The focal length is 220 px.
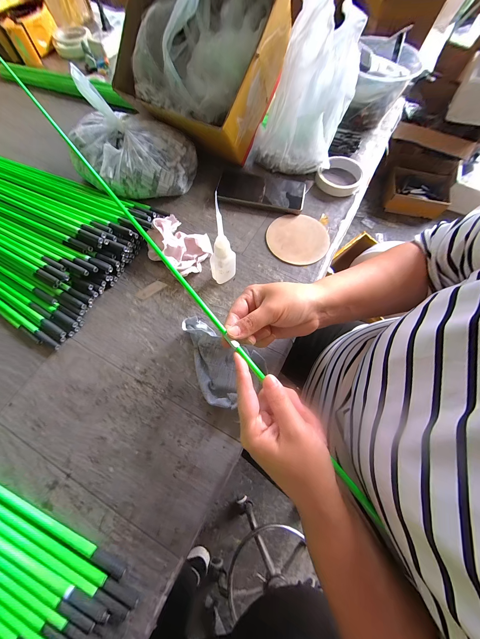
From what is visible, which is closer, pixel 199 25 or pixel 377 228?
pixel 199 25

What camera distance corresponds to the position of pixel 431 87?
3.410 ft

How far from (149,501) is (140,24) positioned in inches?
25.59

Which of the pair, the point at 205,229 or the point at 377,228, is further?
the point at 377,228

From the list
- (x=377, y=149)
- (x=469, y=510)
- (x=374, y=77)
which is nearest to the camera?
(x=469, y=510)

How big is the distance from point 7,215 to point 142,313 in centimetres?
26.1

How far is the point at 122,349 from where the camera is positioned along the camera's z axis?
30.5 centimetres

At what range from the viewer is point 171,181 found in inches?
14.92

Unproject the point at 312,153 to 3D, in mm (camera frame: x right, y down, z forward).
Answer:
(137, -313, 409)

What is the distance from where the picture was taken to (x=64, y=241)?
31.7 cm

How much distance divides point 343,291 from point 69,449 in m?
0.374

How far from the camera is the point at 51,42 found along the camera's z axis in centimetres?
55.0

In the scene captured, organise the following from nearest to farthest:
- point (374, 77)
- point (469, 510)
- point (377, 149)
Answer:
point (469, 510)
point (374, 77)
point (377, 149)

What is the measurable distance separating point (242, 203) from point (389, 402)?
1.238 ft

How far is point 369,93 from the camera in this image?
16.79 inches

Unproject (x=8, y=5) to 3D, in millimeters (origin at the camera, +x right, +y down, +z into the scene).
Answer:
(-555, -754, 521)

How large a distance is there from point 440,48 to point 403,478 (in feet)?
6.529

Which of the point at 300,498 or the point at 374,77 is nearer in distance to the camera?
the point at 300,498

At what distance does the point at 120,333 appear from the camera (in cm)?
31.3

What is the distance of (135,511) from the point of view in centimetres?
24.1

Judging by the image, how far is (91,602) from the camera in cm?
20.7

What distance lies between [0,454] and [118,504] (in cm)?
15.6

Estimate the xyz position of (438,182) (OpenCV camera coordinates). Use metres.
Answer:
(1.110, -0.769, 1.216)
